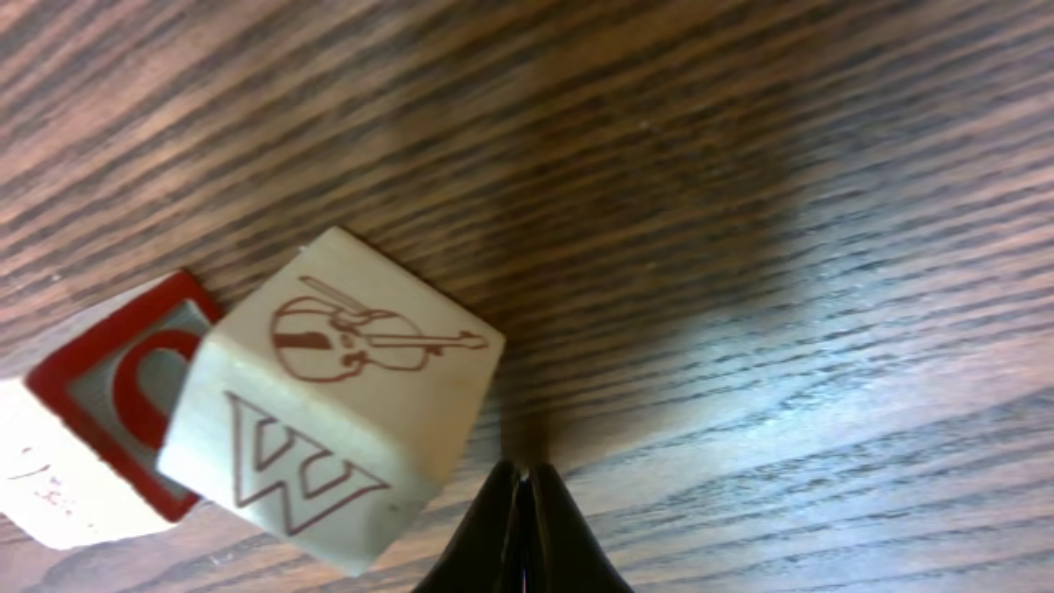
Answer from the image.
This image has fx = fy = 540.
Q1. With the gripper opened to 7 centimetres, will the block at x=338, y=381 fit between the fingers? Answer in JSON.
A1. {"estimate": true}

